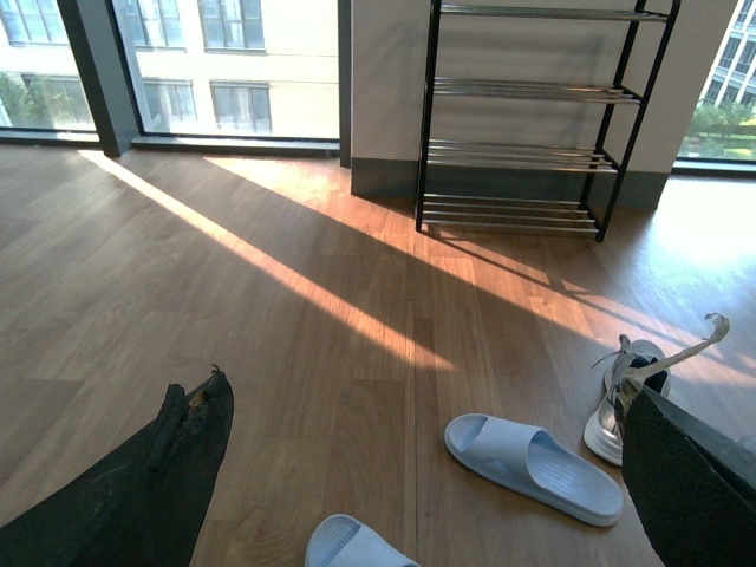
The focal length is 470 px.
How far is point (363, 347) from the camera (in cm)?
85.0
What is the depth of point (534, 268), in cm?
110.3
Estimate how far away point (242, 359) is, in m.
0.826
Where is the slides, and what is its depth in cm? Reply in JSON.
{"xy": [533, 467], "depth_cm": 62.9}
